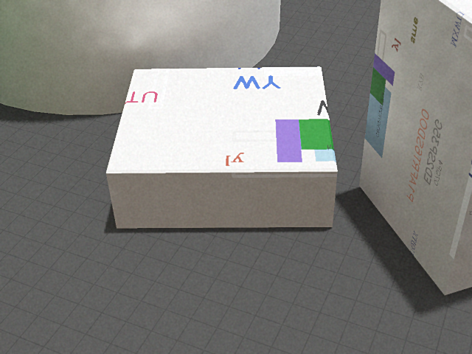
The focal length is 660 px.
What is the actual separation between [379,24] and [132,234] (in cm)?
12.0

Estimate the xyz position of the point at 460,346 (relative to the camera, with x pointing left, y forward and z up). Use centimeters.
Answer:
(-7.2, 21.3, -5.5)

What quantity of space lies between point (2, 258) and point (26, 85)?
0.101 m

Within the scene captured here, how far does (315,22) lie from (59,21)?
0.163m

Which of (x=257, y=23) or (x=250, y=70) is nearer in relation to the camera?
(x=250, y=70)

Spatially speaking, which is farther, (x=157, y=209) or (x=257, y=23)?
(x=257, y=23)

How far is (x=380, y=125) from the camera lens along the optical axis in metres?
0.245

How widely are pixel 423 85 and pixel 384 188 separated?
0.178 feet

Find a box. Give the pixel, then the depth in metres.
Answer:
(224, 150), 0.250 metres

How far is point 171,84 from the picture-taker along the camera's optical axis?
0.287 metres

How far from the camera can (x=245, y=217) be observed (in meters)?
0.255

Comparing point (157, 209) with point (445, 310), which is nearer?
point (445, 310)

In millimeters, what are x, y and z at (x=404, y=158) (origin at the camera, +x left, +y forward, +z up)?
(-59, 234, 7)

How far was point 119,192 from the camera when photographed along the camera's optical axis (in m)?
0.248

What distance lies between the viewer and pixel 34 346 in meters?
0.218

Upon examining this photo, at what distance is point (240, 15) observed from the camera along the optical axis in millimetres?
326

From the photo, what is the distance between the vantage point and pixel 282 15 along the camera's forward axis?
40.2 centimetres

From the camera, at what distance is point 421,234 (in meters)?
0.234
